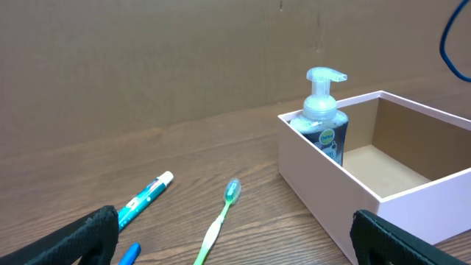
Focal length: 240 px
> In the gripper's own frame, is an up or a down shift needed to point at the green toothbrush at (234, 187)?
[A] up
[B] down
[B] down
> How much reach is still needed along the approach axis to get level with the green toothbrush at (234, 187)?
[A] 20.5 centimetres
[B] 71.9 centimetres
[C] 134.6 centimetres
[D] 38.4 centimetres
[A] 20.5 centimetres
